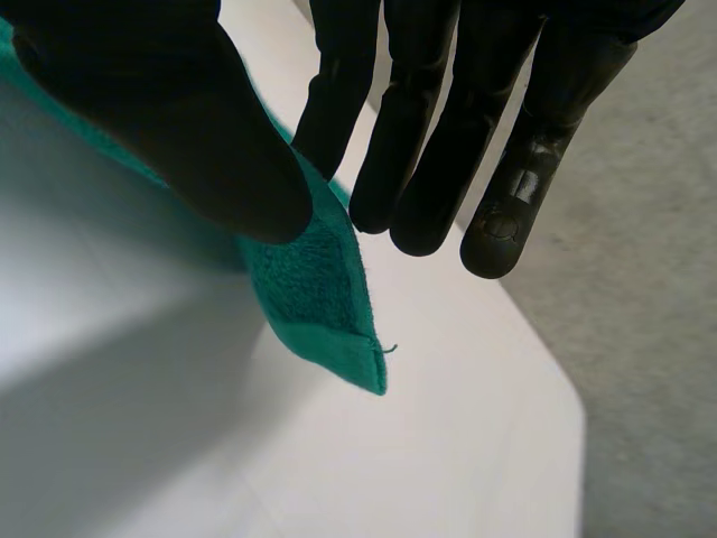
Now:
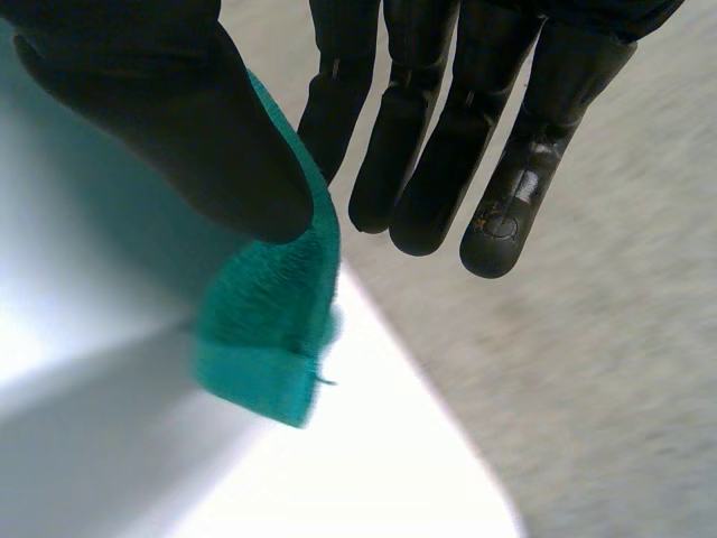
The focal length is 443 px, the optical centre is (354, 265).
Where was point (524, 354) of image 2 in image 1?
[594, 253]
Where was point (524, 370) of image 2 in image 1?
[594, 268]
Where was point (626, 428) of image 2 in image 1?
[692, 321]
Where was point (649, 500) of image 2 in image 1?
[709, 386]
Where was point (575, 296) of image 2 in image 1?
[649, 196]
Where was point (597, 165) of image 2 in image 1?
[685, 60]
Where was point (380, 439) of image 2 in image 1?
[457, 321]
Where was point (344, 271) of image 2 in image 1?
hidden
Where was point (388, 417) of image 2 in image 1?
[464, 304]
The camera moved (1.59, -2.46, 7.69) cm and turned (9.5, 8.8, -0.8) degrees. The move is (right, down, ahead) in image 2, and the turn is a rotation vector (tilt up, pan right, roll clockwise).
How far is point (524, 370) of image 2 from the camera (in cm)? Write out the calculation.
Match in image 1: (594, 268)
Lens distortion: small
With the camera's turn undone = (594, 268) rotated by (-9.5, -8.8, 0.8) degrees = (514, 342)
Disparity in y = 342 - 370 = -28 px
Pixels from centre = 342 - 265 = 77 px
Depth = (focal length × move down - pixels from centre × move ahead) / disparity = (443 × (-2.46) - 77 × 7.69) / (-28) = (-1089.78 - 592.13) / (-28) = -1681.91 / (-28) = 60.1 cm
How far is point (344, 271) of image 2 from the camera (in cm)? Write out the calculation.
Match in image 1: hidden, so can't triangulate
Depth by eye ≈ 66.1 cm
